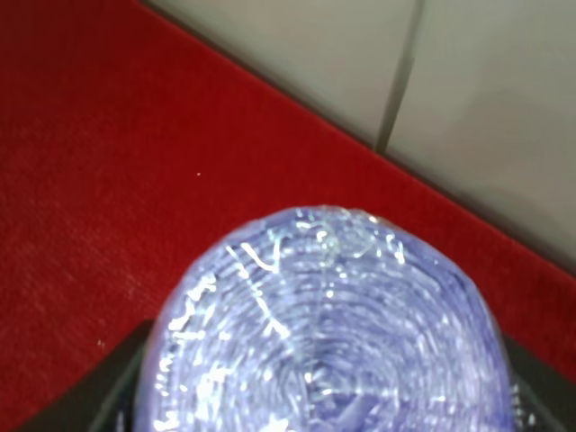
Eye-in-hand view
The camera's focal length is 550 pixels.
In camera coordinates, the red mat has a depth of 24.0 centimeters.
